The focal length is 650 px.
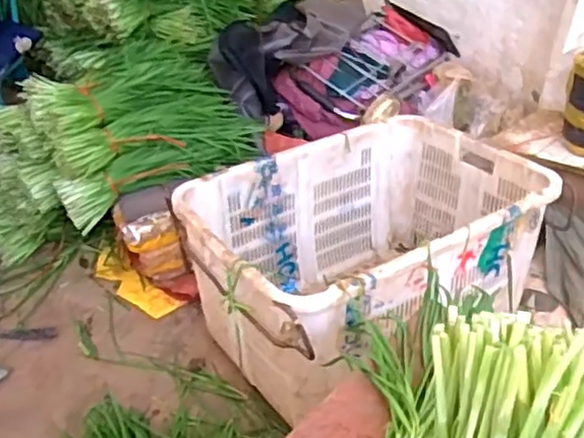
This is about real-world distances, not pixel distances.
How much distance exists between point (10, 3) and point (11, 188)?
0.633 m

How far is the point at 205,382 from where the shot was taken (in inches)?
52.68

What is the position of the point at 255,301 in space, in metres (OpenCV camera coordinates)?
(-0.060, 0.137, 1.080)

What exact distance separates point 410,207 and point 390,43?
61.2 cm

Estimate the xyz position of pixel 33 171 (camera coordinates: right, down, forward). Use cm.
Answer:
(-59.5, -11.0, 149.5)

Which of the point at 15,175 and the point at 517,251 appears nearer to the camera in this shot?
the point at 517,251

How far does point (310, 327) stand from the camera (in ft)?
3.352

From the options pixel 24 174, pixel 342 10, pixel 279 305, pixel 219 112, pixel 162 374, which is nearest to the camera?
pixel 279 305

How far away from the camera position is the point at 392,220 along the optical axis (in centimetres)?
168.8

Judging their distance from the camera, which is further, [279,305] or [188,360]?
[188,360]

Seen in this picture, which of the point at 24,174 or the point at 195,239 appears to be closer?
the point at 195,239

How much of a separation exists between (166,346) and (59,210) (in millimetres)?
456

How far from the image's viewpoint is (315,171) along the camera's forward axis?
1494 mm

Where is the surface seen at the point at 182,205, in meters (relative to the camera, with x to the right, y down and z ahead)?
(-0.212, -0.026, 1.263)

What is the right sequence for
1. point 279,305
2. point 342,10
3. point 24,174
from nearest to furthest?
point 279,305
point 24,174
point 342,10

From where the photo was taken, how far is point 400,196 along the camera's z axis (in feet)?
5.458

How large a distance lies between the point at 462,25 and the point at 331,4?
47.8 centimetres

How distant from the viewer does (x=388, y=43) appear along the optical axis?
2013 millimetres

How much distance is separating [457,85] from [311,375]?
3.744 feet

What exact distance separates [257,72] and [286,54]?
4.10 inches

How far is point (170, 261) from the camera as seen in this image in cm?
154.3

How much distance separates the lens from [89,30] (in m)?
1.954

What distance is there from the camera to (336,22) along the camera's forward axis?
189.7cm
